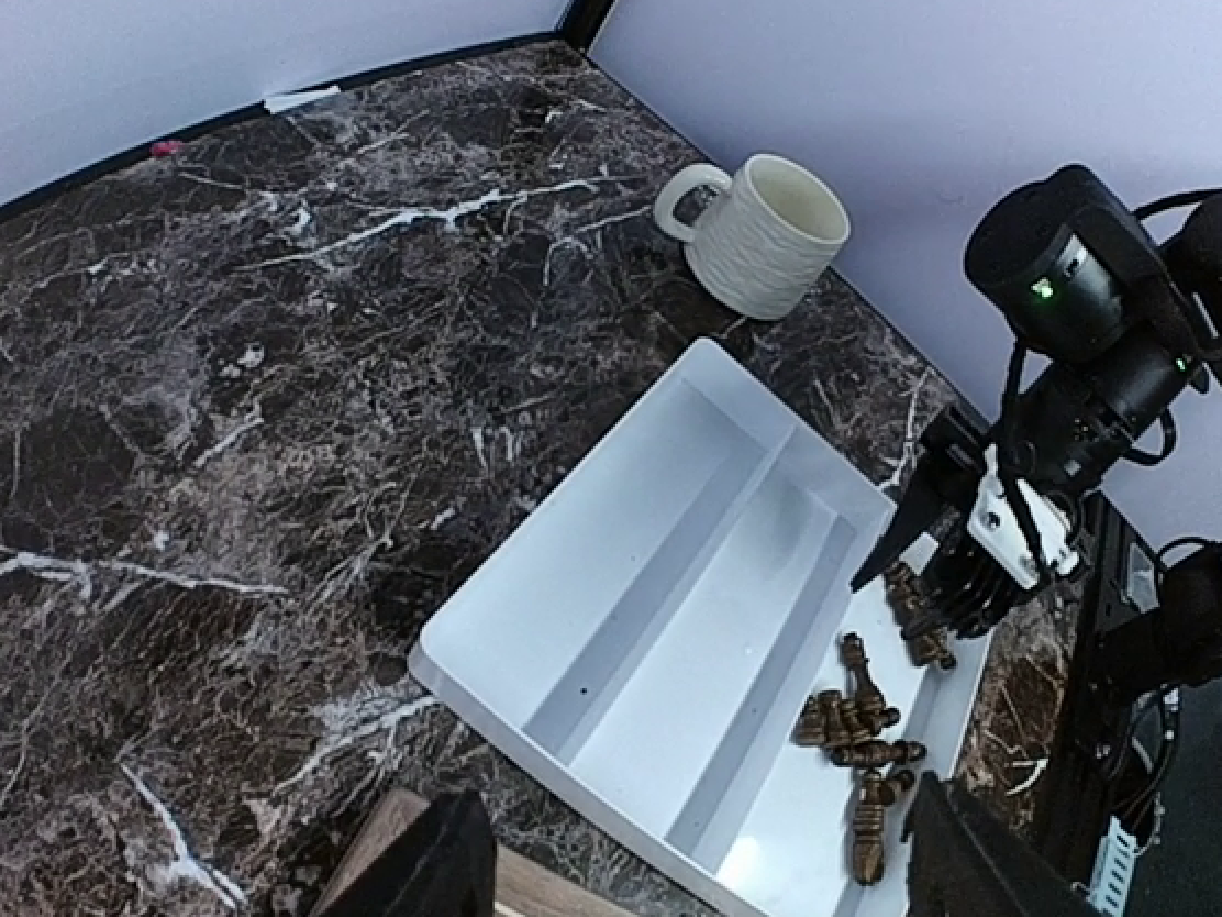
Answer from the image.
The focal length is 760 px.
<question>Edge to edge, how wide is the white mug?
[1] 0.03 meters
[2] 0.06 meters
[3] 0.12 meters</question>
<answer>3</answer>
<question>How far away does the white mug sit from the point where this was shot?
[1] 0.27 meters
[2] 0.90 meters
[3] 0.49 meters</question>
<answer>3</answer>
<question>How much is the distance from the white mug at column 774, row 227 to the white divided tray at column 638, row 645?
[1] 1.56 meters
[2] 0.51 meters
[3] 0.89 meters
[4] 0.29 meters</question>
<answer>4</answer>
